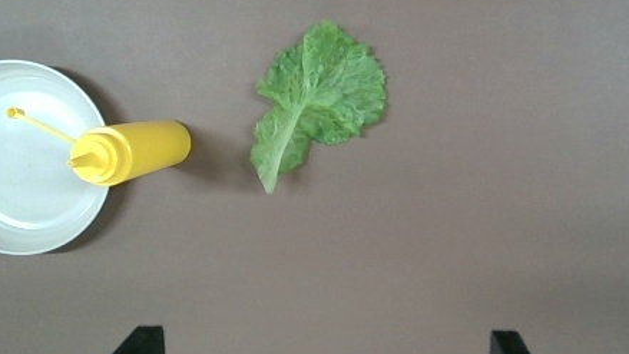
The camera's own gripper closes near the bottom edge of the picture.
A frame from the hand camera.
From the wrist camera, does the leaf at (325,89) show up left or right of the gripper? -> Left
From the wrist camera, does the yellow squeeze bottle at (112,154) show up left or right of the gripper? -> Left
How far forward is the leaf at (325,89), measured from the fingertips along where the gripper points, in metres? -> Approx. 0.393 metres
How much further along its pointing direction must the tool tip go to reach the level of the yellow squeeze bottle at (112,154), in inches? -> Approx. 10.6 inches
